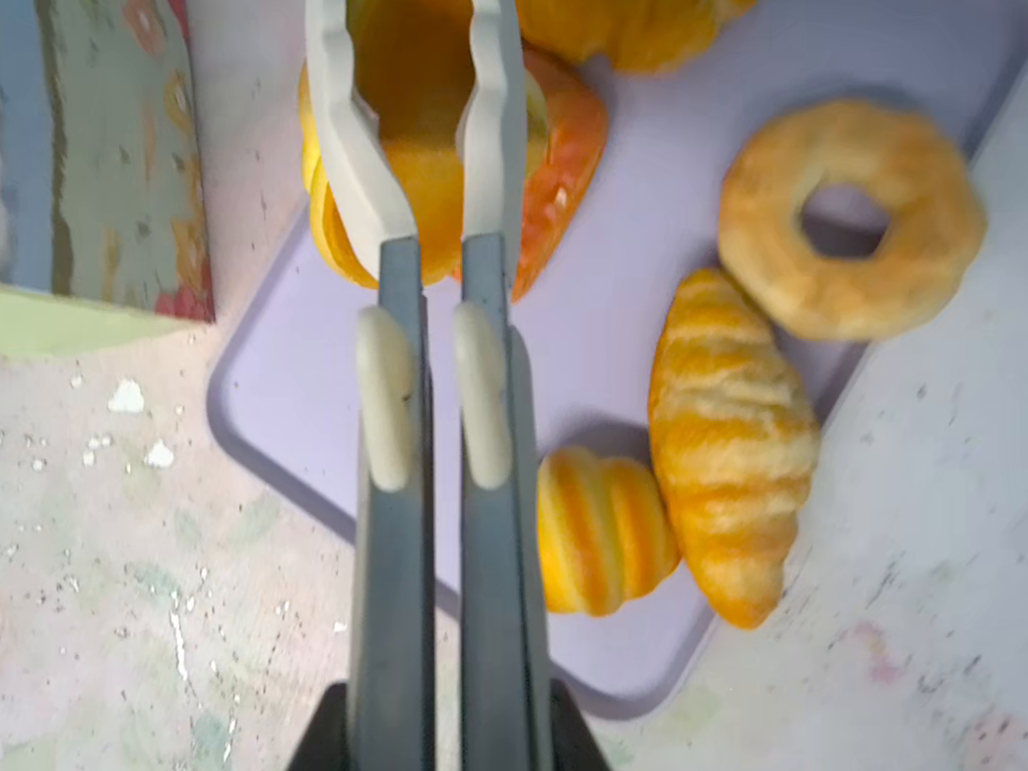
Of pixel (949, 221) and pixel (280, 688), pixel (280, 688) is lower.
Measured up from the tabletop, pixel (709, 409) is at six centimetres.
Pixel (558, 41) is three centimetres above the tabletop.
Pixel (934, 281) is four centimetres above the tabletop.
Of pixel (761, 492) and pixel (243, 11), pixel (761, 492) is higher.
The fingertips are twenty-five centimetres off the tabletop.
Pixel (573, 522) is five centimetres above the tabletop.
